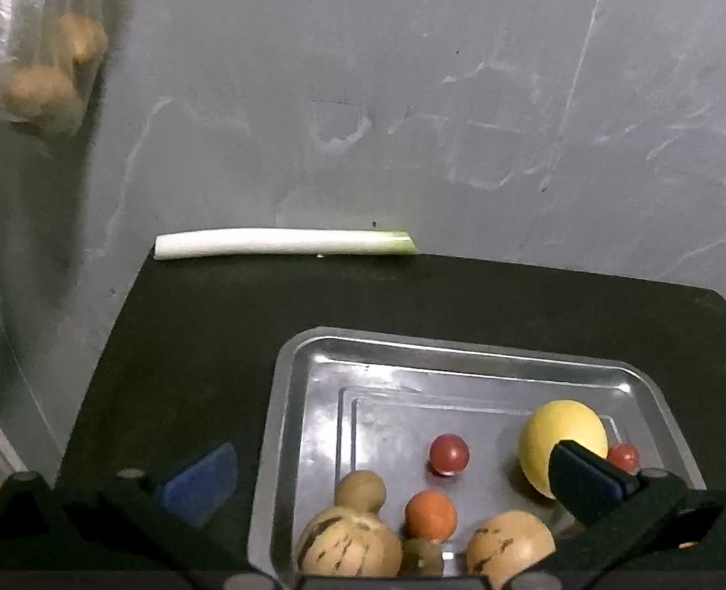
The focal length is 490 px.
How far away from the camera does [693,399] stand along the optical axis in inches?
15.02

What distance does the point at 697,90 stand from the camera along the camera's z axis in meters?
0.381

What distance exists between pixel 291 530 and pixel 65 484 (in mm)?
145

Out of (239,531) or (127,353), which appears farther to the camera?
(127,353)

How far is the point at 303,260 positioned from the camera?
0.449m

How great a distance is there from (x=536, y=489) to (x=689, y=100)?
15.87 inches

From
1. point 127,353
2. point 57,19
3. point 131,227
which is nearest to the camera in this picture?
point 57,19

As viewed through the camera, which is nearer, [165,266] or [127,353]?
[127,353]

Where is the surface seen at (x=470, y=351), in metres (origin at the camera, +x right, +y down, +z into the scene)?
(0.080, 0.042, 0.362)

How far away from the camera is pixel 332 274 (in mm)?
440

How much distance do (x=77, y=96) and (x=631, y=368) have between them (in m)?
0.489

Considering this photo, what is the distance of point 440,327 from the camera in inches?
16.10

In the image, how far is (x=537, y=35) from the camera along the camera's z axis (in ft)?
1.170

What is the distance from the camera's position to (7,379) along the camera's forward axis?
0.520m

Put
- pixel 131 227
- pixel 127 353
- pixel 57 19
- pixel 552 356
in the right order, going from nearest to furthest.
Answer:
pixel 57 19, pixel 127 353, pixel 552 356, pixel 131 227

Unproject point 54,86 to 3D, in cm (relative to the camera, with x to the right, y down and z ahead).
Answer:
(-19.4, -13.0, 24.3)

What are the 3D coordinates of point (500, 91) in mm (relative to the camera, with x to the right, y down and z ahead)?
(117, -178, 392)

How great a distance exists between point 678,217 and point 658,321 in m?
0.129

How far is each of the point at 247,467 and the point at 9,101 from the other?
0.267 meters

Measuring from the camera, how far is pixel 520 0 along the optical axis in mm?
336

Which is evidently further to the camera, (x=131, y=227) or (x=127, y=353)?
(x=131, y=227)

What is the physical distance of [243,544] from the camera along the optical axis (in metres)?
0.244

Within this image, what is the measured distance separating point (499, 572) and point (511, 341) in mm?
226
